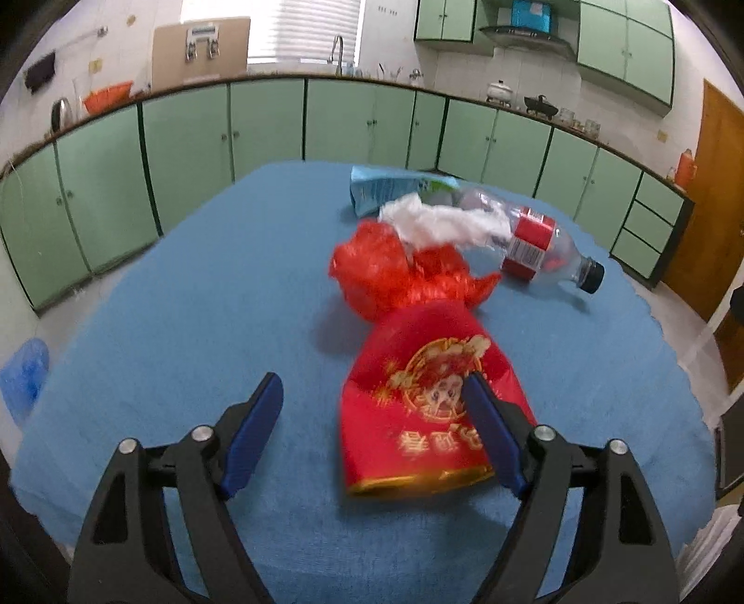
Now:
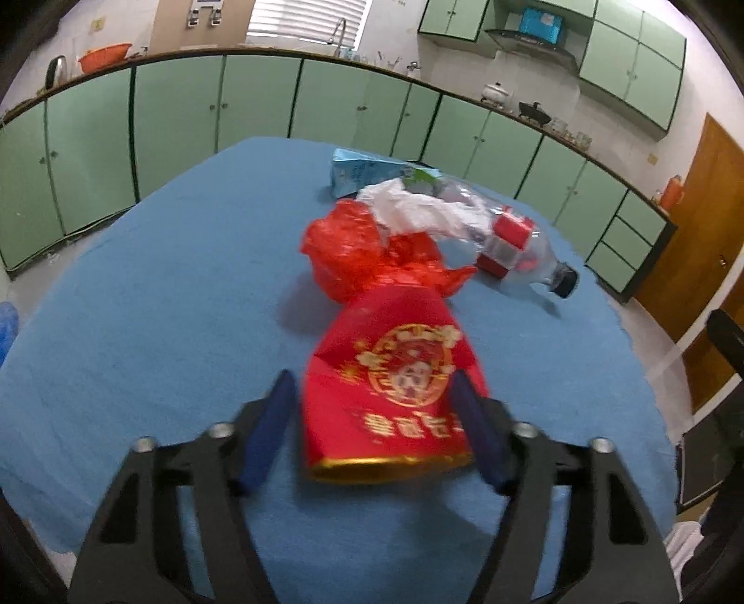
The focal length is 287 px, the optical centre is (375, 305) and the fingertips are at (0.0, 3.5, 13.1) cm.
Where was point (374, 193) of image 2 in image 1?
[394, 211]
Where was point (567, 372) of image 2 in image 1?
[599, 369]
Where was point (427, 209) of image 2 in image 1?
[448, 221]
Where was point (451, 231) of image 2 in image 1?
[473, 240]
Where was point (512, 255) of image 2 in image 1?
[536, 256]
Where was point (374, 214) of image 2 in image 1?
[396, 232]
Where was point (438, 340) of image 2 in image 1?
[467, 351]
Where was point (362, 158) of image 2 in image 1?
[379, 175]
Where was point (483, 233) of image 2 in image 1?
[505, 238]
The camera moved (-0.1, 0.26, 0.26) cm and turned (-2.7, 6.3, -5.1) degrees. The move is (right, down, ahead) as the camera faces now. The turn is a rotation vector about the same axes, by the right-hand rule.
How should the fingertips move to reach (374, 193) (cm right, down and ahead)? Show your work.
In image 1: (394, 211)
Lens distortion: small
With the camera's turn undone = (394, 211) rotated by (2.7, -6.3, 5.1) degrees = (372, 197)
Disparity in y = 197 - 193 = 4 px, too small to triangulate
Depth by eye ≈ 16.5 cm
Right of the camera ≈ 0.0 cm
Down from the camera ≈ -6.8 cm
Offset = (right, down, depth) - fingertips = (0.0, -6.8, 16.5) - (0.0, 3.5, 13.1) = (0.0, -10.3, 3.4) cm
If I closed now, would that point be between the fingertips? no
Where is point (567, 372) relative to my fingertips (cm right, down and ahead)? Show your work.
In image 1: (599, 369)
Lens distortion: too large to triangulate
Depth by eye ≈ 17.2 cm
Right of the camera ≈ 14.2 cm
Down from the camera ≈ 5.0 cm
Offset = (right, down, depth) - fingertips = (14.2, 5.0, 17.2) - (0.0, 3.5, 13.1) = (14.2, 1.5, 4.1) cm
If I closed now, would that point be between the fingertips? no
